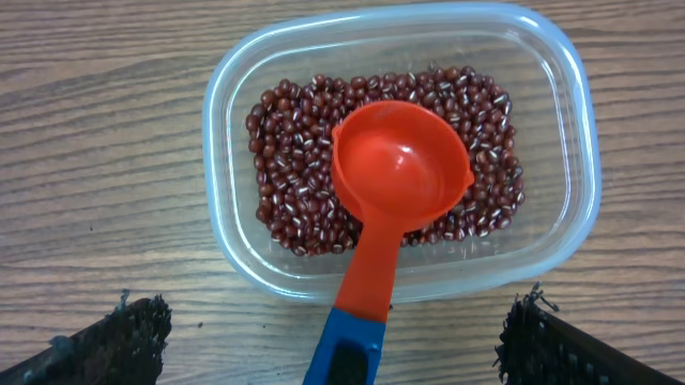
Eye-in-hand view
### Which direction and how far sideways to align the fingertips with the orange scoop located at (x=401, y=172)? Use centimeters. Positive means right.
+3.1

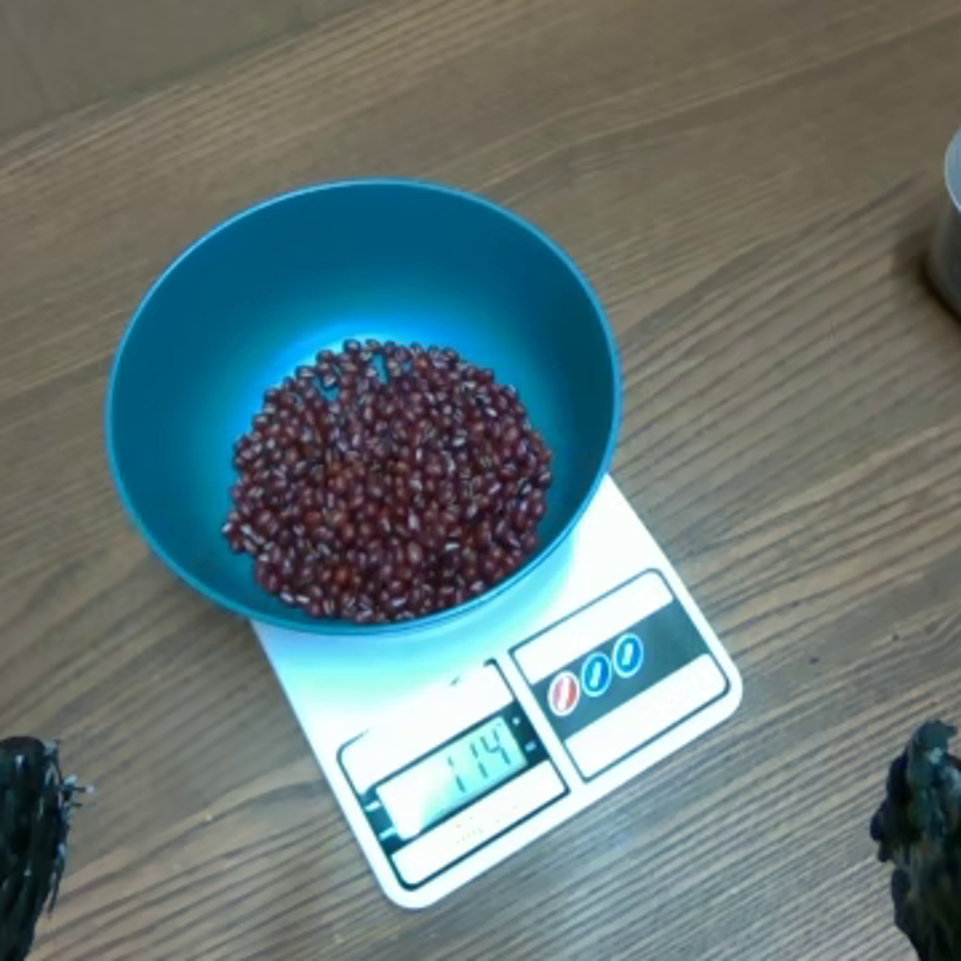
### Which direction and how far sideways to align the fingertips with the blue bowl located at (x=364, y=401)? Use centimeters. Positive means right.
-4.8

